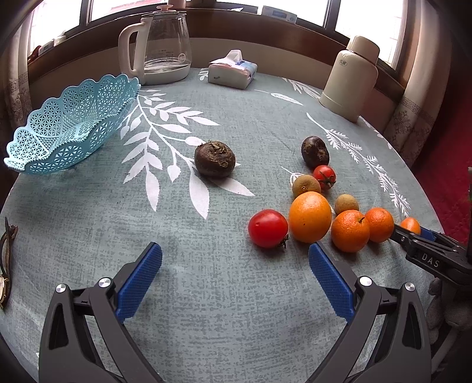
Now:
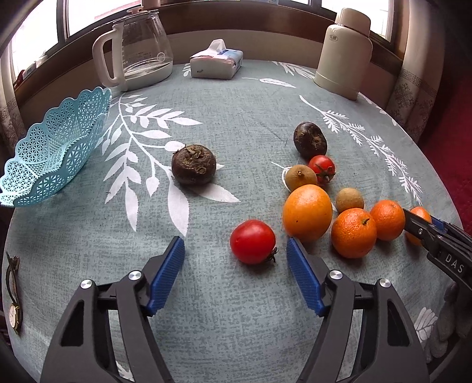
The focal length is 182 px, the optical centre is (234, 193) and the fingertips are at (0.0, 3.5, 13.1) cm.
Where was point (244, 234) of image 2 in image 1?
[262, 220]
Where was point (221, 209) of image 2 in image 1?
[238, 200]
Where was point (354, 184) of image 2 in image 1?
[350, 193]
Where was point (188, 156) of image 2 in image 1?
[213, 150]
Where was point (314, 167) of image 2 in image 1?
[318, 175]
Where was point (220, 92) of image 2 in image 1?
[236, 100]
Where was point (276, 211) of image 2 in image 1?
[285, 207]
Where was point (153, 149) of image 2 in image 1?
[174, 141]
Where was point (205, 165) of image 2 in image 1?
[227, 160]
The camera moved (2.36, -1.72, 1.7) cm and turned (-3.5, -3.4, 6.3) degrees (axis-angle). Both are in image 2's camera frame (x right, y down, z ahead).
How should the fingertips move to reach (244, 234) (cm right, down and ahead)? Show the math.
In image 1: (262, 220)
Lens distortion: small
With the camera's turn undone = (262, 220) rotated by (3.5, 3.4, -6.3) degrees = (275, 205)
Disparity in x = 275 − 244 = 31 px
Pixels from centre = 275 − 234 = 41 px
Depth = (focal length × move right − pixels from centre × move ahead) / disparity = (182 × 2.36 − 41 × 1.7) / 31 = (429.52 − 69.7) / 31 = 359.82 / 31 = 11.6 cm
Right of the camera = (x − centre x) × depth / focal length = (244 − 234) × 11.6 / 182 = 0.6 cm
Down from the camera = (y − centre y) × depth / focal length = (234 − 193) × 11.6 / 182 = 2.6 cm
From the fingertips = (right, down, depth) − fingertips = (0.6, 2.6, 11.6) − (0.0, 3.5, 13.1) = (0.6, -0.9, -1.5) cm
Between the fingers? maybe
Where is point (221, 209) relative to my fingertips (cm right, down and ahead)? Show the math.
In image 1: (238, 200)
Lens distortion: small
With the camera's turn undone = (238, 200) rotated by (3.5, 3.4, -6.3) degrees = (249, 188)
Disparity in x = 249 − 221 = 28 px
Pixels from centre = 249 − 234 = 15 px
Depth = (focal length × move right − pixels from centre × move ahead) / disparity = (182 × 2.36 − 15 × 1.7) / 28 = (429.52 − 25.5) / 28 = 404.02 / 28 = 14.4 cm
Right of the camera = (x − centre x) × depth / focal length = (221 − 234) × 14.4 / 182 = -1.0 cm
Down from the camera = (y − centre y) × depth / focal length = (209 − 193) × 14.4 / 182 = 1.3 cm
From the fingertips = (right, down, depth) − fingertips = (-1.0, 1.3, 14.4) − (0.0, 3.5, 13.1) = (-1.0, -2.2, 1.3) cm
Between the fingers? no
